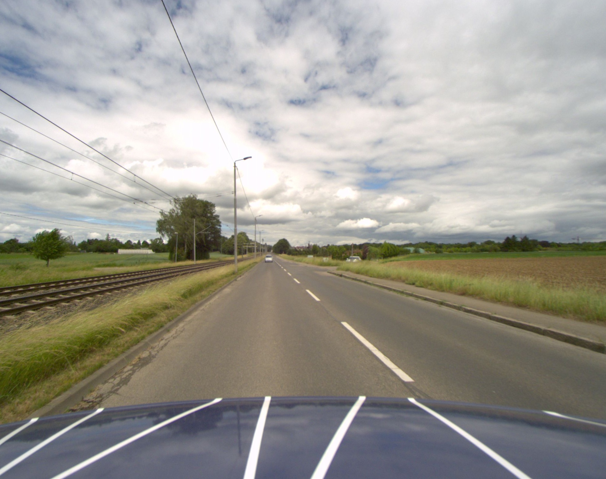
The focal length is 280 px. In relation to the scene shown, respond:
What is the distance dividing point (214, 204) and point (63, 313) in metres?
69.5

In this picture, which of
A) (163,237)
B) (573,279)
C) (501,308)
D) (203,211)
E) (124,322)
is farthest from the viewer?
(203,211)

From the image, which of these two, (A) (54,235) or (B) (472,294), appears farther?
(A) (54,235)

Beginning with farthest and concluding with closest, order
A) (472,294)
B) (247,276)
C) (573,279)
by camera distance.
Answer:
(573,279), (247,276), (472,294)

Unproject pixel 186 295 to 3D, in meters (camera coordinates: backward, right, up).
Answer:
(-8.80, -3.93, -1.84)

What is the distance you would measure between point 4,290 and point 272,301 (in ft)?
40.1

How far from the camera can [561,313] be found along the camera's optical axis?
763 centimetres

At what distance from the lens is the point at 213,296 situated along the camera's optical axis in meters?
10.4

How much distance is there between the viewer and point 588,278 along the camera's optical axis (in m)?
28.1

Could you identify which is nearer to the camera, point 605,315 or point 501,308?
point 605,315

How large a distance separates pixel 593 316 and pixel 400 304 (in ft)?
13.9

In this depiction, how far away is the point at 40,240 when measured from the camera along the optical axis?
26664 mm

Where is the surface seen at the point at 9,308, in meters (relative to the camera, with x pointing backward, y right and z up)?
(-7.80, -9.56, -2.20)

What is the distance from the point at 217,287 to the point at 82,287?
7.39 m

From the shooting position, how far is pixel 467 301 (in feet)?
33.5

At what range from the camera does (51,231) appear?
90.1 ft

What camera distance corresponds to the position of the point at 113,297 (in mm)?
10502

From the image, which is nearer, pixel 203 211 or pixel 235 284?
pixel 235 284

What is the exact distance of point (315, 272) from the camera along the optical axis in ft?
84.8

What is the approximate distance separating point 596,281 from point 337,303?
27593mm

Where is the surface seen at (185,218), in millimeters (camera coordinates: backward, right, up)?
(-63154, -27980, 5165)

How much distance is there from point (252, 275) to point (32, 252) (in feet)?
83.5

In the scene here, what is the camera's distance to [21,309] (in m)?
7.91
